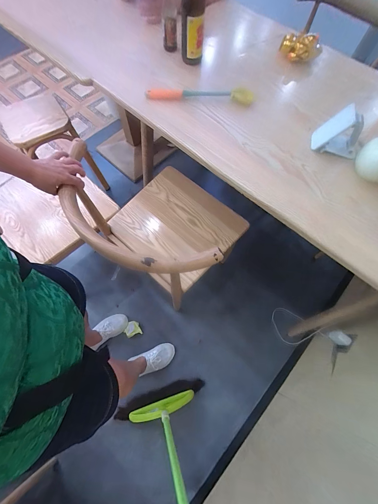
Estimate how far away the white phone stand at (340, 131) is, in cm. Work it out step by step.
Endpoints: (351, 104), (351, 159)
Real size ≈ 14.1 cm
Size in the image = 159 − 104 = 55 px
Focal length ≈ 220 px
Depth = focal length × real size / size in the image = 220 × 14.1 / 55 = 56.4 cm
